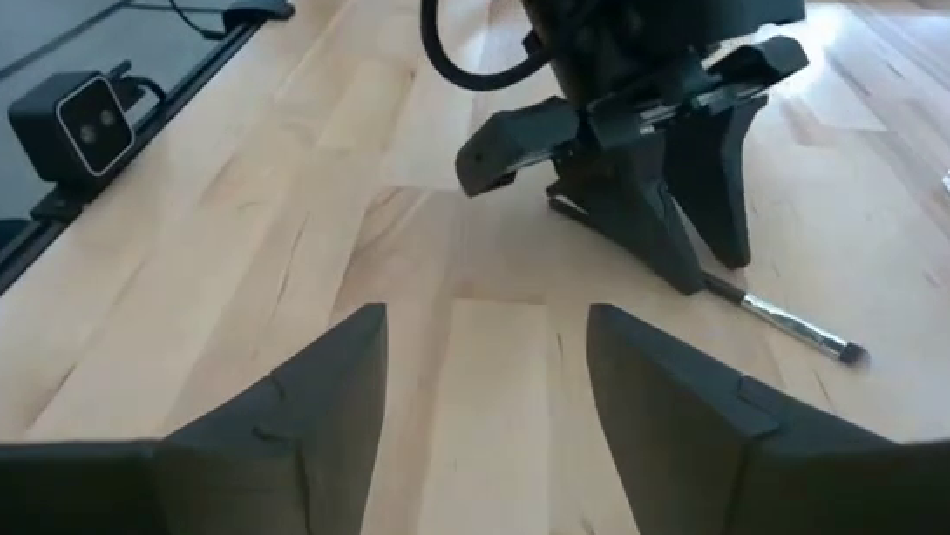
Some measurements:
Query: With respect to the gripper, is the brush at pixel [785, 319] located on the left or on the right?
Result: Right.
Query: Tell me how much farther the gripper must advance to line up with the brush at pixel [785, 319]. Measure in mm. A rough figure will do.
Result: About 120 mm.
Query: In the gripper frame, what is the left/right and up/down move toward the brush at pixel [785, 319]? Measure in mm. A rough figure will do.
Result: Right: 140 mm, down: 66 mm.
